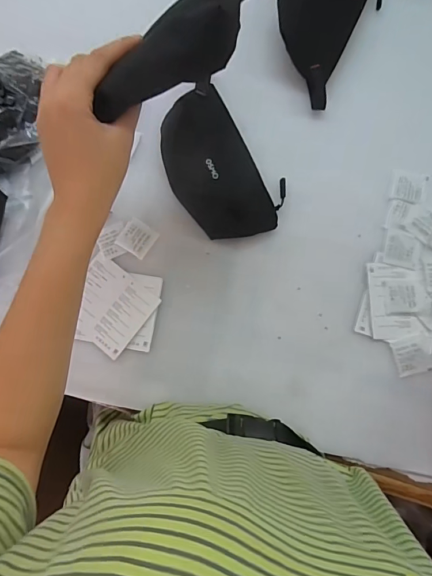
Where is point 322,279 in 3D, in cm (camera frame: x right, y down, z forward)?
(12.5, -1.0, 47.4)

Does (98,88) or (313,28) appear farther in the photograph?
(313,28)

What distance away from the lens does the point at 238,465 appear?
0.979 ft

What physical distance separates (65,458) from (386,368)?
0.444 m

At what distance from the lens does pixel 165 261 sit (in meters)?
0.486

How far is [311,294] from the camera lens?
47.4 centimetres

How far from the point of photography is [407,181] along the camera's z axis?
0.486 m

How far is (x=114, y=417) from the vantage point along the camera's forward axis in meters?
0.508

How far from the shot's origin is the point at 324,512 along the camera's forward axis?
10.88 inches

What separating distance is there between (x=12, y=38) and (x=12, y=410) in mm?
544

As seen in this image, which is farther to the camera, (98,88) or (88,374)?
(88,374)

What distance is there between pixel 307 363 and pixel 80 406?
0.337m

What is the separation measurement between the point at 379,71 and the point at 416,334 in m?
0.325

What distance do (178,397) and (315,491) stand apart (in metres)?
0.196

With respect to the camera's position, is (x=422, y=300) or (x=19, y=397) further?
(x=422, y=300)

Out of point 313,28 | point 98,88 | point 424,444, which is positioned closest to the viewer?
point 98,88

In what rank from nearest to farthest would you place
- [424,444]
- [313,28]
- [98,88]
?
[98,88] → [424,444] → [313,28]

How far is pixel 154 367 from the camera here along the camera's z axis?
0.466 metres

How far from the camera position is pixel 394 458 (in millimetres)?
446

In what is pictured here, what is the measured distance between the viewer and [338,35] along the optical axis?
0.499 meters

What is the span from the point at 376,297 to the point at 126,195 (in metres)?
0.324

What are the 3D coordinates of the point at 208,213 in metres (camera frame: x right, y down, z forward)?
(-0.009, -0.090, 0.488)

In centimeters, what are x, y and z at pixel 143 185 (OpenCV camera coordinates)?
(-8.9, -12.5, 49.4)
